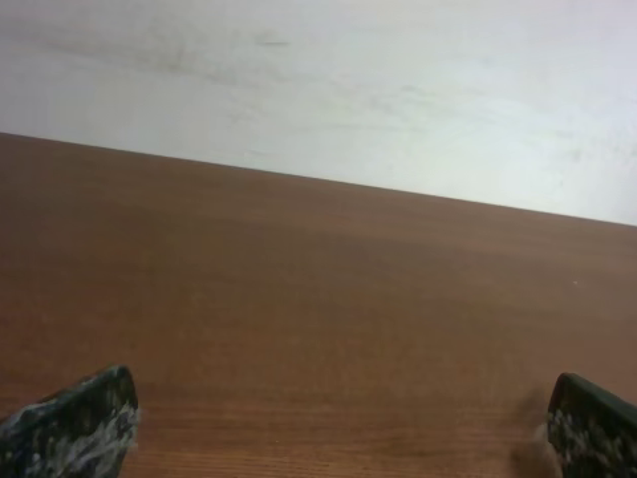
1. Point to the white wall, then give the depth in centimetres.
column 364, row 92, 56.6 centimetres
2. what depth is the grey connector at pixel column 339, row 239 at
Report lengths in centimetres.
I don't see any grey connector in this image.
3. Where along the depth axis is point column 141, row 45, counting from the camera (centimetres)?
54.3 centimetres from the camera.
